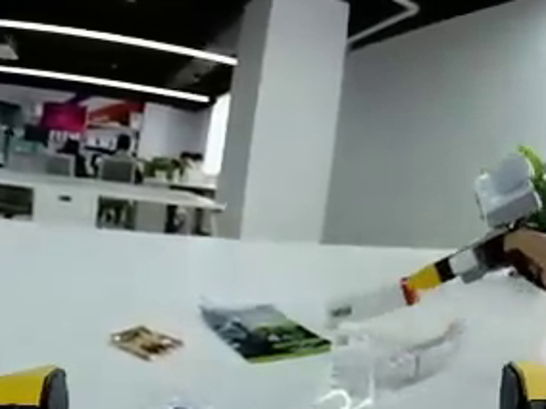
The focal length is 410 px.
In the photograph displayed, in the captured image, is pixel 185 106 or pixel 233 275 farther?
pixel 185 106

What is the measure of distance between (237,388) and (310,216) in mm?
2835

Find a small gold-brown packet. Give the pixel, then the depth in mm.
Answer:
[147,338], 414 mm

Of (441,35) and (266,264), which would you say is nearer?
(266,264)

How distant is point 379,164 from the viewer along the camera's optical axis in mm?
3689

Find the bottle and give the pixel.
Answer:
[362, 304]

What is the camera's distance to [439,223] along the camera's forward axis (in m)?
2.98

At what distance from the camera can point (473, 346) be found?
50.0 centimetres

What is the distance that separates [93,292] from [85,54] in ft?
16.86

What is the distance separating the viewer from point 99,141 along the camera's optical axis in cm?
454.4

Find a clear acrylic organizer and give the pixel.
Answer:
(381, 363)

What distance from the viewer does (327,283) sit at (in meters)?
0.80

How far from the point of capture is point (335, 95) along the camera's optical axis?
3202 millimetres

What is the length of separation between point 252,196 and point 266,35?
4.104ft

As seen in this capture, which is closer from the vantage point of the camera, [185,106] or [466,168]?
[466,168]

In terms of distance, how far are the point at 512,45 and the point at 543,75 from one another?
0.40 meters

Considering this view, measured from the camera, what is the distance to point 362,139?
12.958 feet

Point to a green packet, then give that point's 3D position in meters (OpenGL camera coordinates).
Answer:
[262, 329], at (-0.013, -0.159, -0.503)

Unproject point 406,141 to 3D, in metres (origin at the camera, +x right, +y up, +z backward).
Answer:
(1.164, 0.544, -3.391)

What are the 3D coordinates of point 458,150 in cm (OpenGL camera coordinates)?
(141.8, 39.9, -287.2)

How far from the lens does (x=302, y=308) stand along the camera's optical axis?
619 mm
